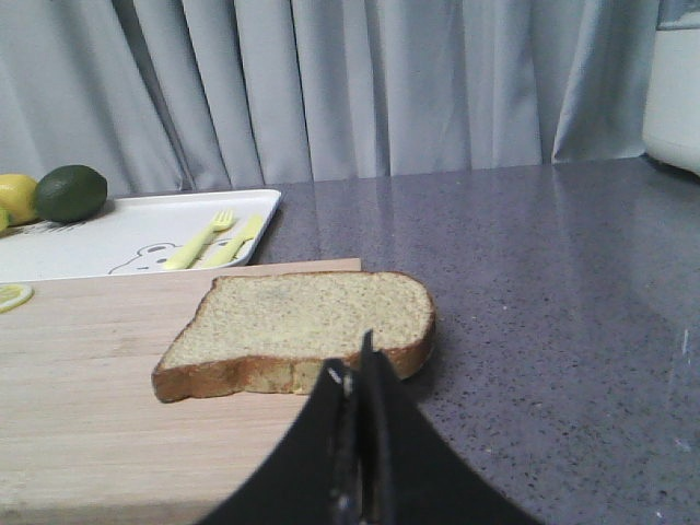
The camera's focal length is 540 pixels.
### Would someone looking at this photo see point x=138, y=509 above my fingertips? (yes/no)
no

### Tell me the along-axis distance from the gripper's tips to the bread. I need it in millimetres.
157mm

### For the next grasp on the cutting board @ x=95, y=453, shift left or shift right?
left

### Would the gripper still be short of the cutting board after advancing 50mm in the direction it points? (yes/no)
yes

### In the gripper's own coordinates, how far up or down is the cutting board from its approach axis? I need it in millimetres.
97mm down

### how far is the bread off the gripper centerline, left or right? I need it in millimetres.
50mm left

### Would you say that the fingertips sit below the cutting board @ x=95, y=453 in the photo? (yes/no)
no

